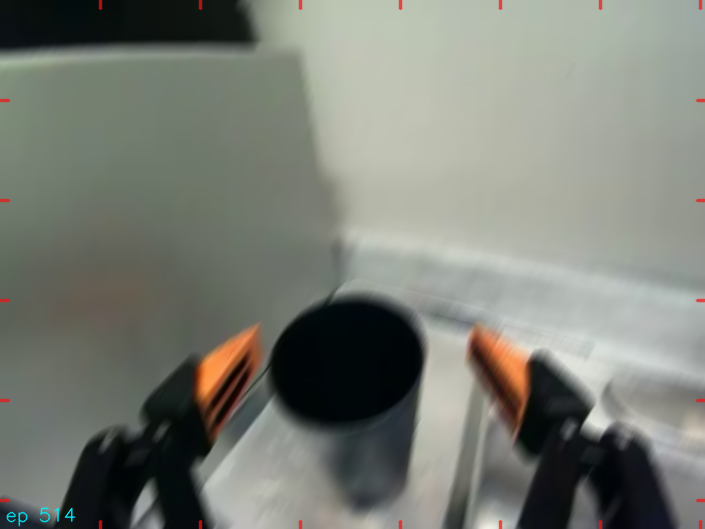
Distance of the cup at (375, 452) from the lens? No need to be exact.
The camera is separated from the cup at (375, 452) by 140 mm.
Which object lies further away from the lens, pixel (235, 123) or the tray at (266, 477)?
Ranking pixel (235, 123) and the tray at (266, 477) by depth, the farther comes out as the tray at (266, 477).
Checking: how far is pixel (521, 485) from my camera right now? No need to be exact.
The depth of pixel (521, 485) is 237 mm.
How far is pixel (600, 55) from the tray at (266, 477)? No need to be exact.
The straight-line distance between pixel (600, 55) and the tray at (266, 477) is 485 mm.
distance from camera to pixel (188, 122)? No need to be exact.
Pixel (188, 122) has a depth from the camera of 182 mm.
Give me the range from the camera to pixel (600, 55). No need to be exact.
The z-distance from the camera to pixel (600, 55) is 219 mm.
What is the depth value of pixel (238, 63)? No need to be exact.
The camera depth at pixel (238, 63) is 203 mm.
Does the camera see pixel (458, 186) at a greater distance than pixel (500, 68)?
yes
